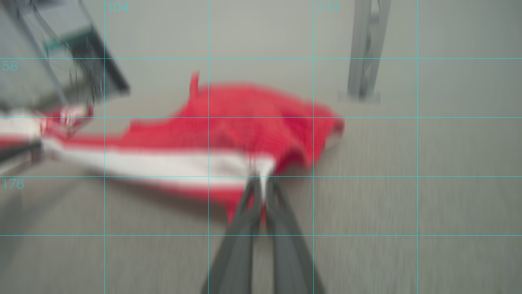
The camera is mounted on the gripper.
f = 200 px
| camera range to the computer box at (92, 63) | 135.3 cm |
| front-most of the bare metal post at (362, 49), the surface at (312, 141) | the surface at (312, 141) |
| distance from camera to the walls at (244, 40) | 60.4 cm |
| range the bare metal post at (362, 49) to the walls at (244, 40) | 33.1 cm |
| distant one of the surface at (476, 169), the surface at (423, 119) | the surface at (423, 119) |
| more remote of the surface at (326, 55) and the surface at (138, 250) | the surface at (326, 55) |
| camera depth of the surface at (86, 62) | 133.4 cm |
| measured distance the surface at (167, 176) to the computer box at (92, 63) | 177.7 cm |
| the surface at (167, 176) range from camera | 14.7 cm |
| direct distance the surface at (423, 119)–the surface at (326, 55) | 38.4 cm |
